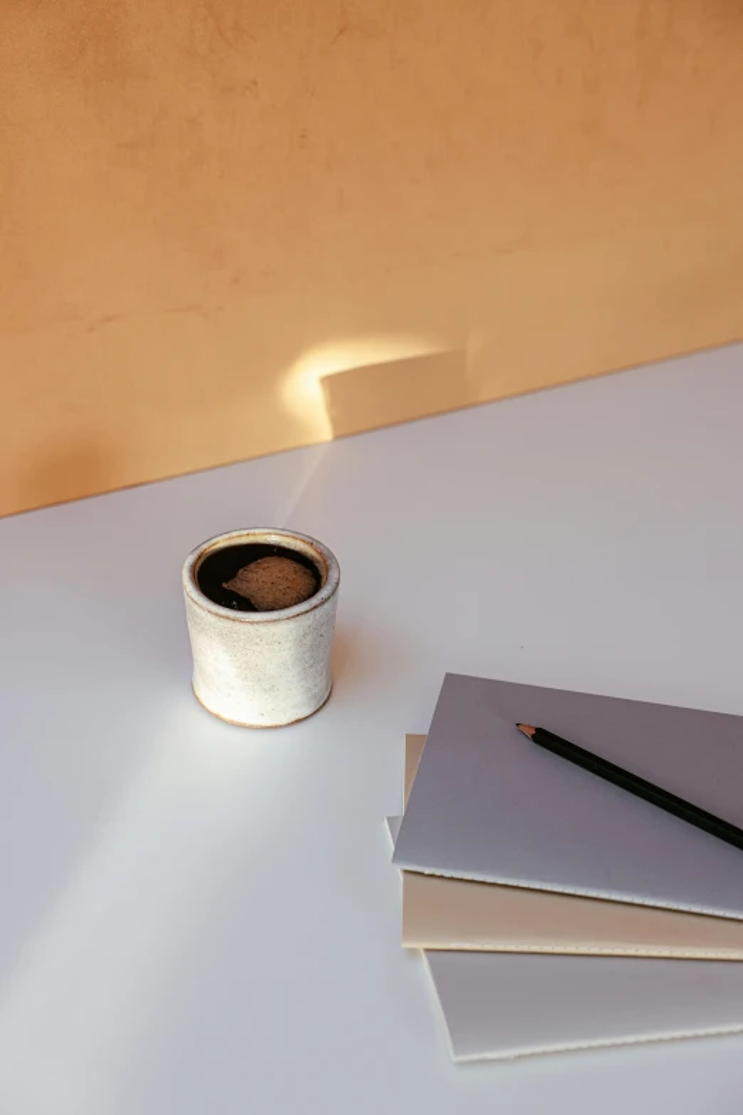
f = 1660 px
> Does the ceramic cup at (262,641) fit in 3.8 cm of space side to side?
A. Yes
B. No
B.
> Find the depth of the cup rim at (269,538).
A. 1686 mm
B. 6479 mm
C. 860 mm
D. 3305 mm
C.
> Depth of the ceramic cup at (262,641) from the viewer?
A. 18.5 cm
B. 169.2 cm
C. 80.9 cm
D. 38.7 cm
C.
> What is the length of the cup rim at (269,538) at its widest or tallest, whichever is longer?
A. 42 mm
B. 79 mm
B.
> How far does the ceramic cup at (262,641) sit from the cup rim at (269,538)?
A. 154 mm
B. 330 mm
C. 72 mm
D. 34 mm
C.
